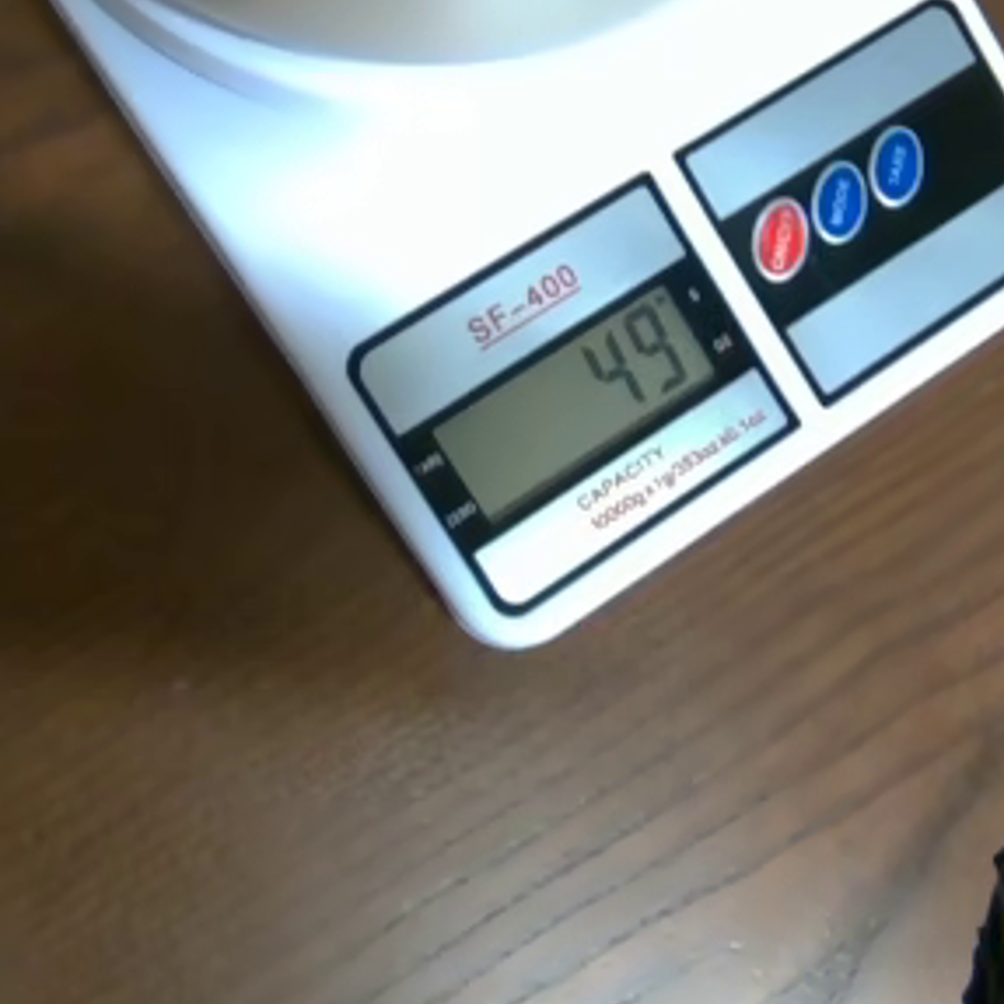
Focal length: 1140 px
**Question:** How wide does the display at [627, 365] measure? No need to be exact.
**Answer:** 0.02 m

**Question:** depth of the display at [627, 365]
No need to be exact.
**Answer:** 0.21 m

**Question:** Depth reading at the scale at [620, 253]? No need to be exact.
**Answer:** 0.21 m

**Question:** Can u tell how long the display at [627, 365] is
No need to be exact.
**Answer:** 0.05 m

